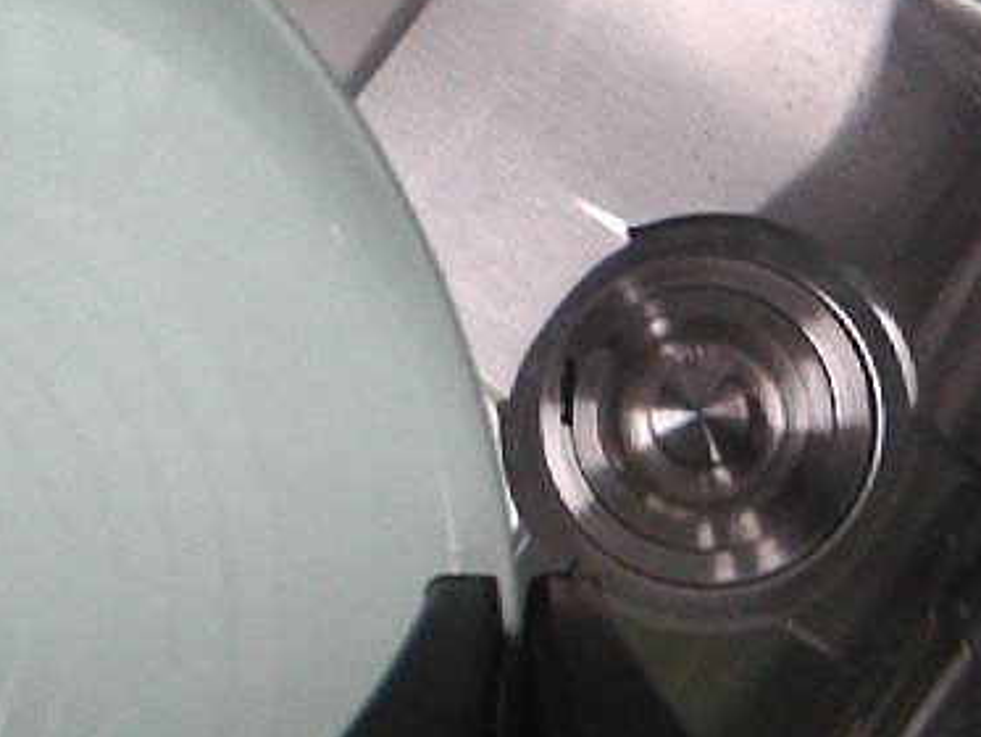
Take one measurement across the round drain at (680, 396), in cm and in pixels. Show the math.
Physical span ~ 12.2 cm
Opposite edges: (560, 307), (847, 521)
Apparent span = sqrt((847 - 560)**2 + (521 - 307)**2) = 358 px
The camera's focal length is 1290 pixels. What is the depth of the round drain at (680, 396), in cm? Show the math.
Depth = focal length * physical span / apparent span = 1290 * 12.2 / 358 = 44.0 cm
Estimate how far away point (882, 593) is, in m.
0.413
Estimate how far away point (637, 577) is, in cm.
43.3
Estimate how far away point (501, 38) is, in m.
0.493
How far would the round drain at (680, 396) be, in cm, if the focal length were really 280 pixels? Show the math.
Depth = focal length * physical span / apparent span = 280 * 12.2 / 358 = 9.5 cm
